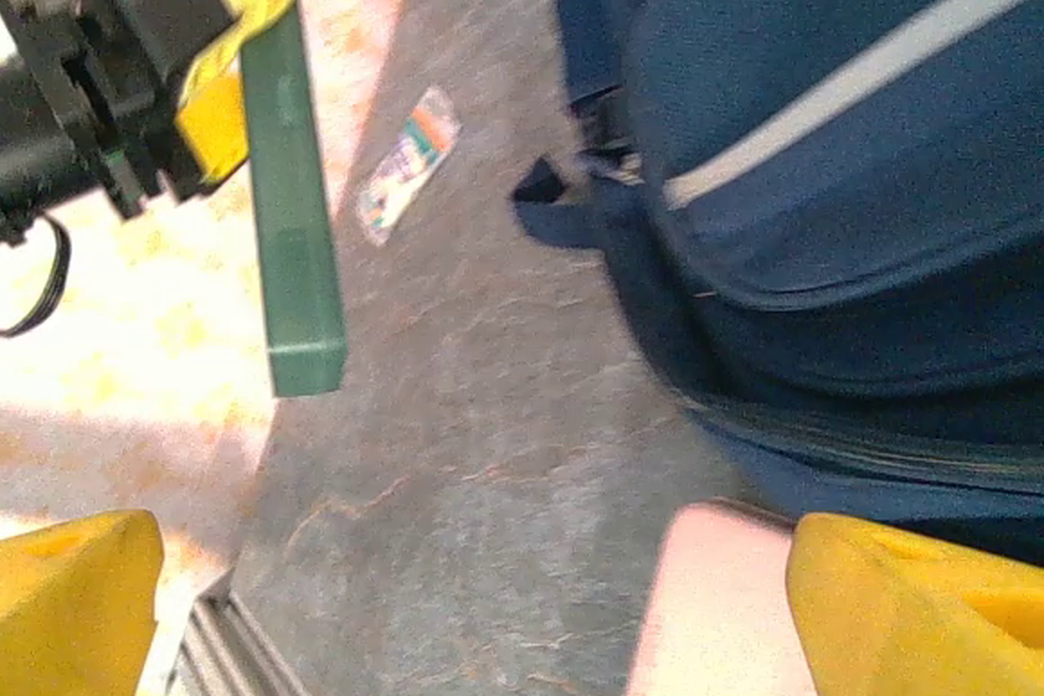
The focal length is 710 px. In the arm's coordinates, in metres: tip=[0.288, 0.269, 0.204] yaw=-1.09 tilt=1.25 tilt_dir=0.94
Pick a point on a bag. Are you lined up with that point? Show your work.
Bag: at (801, 35)
Going straight down, the gripper lands at: (1032, 633)
Offset right in the picture ≈ 0.026 m, after correcting for the viewing angle (in raw pixels, the point is left of the landing spot)
Offset up in the picture ≈ 0.158 m
Picture right, in the arm's axes = (cos(yaw), sin(yaw)) = (cos(-1.09), sin(-1.09)) = (0.462, -0.887)
Picture up, in the arm's axes = (-sin(yaw), cos(yaw)) = (0.887, 0.462)
Move = offset right × picture right + offset up × picture up = 0.026 × (0.462, -0.887) + 0.158 × (0.887, 0.462) = (0.152, 0.050) m
Target = tip + move = (0.288, 0.269) + (0.152, 0.050) = (0.440, 0.319) m
Length of the move = √(0.152² + 0.050²) = 0.160 m
Lined up (within 0.02 m)? 0.160 ≥ 0.02, so no
